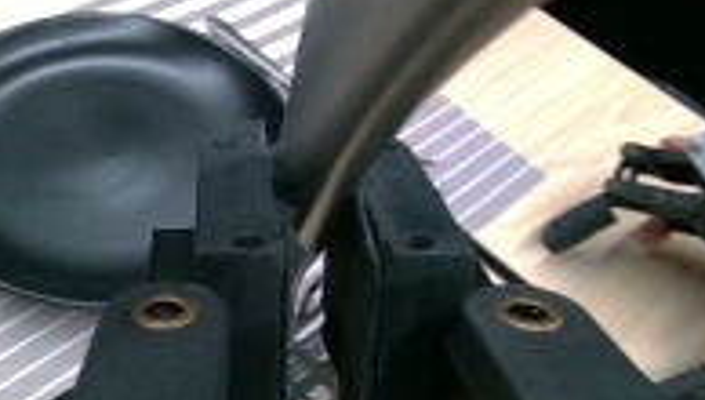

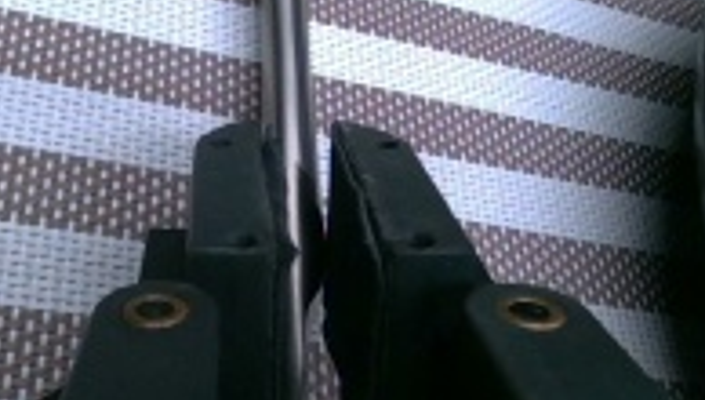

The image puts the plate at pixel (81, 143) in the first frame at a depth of 42.3 cm.
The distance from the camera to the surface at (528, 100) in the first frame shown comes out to 55.0 cm.
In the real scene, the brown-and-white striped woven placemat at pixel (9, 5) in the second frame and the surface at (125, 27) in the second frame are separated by 1.8 cm, point to point.
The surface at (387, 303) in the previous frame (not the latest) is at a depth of 8.0 cm.
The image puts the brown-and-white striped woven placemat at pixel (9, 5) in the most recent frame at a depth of 11.1 cm.
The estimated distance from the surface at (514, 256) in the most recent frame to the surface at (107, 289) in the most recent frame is 6.6 cm.
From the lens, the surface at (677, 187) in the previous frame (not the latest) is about 45.9 cm away.
